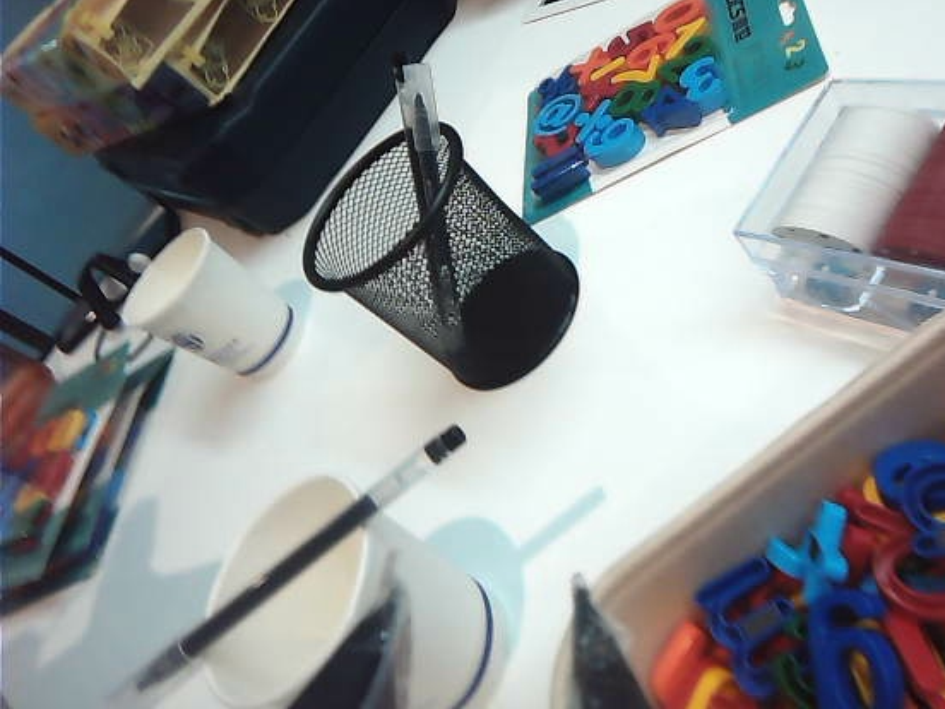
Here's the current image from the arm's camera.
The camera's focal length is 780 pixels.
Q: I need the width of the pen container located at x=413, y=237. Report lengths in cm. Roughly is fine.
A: Approximately 8 centimetres.
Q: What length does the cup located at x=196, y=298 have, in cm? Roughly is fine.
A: Approximately 10 centimetres.
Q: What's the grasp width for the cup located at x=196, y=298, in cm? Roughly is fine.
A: Approximately 6 centimetres.
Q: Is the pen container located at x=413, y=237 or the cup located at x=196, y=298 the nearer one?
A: The pen container.
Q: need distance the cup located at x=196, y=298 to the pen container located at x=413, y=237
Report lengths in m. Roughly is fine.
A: Approximately 0.22 metres.
